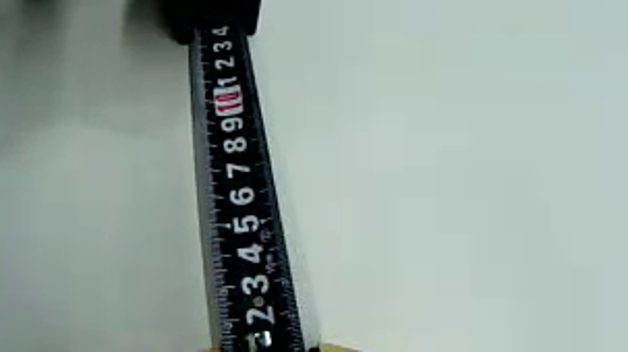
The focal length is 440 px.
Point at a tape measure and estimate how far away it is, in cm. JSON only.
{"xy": [249, 286], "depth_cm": 12.5}
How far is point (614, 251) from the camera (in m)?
0.130
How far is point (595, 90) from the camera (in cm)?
17.0
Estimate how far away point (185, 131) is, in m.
0.170
